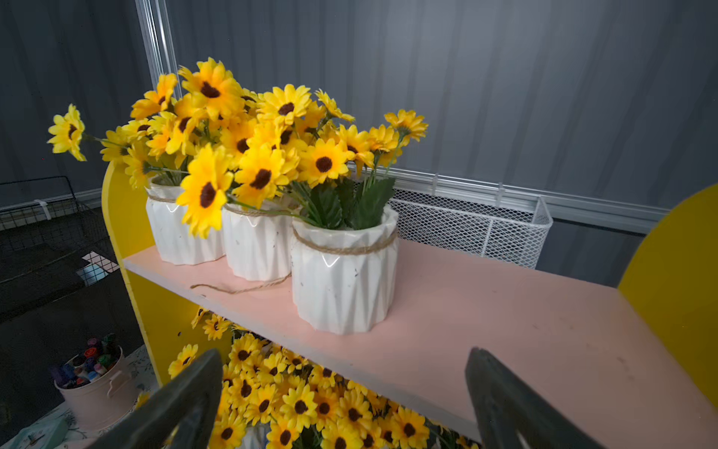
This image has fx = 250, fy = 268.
| L/R of the white ribbed sunflower pot at (258, 234) w.r.t. gripper | left |
| camera-to-white ribbed sunflower pot at (258, 234) distance (inches) | 9.0 |
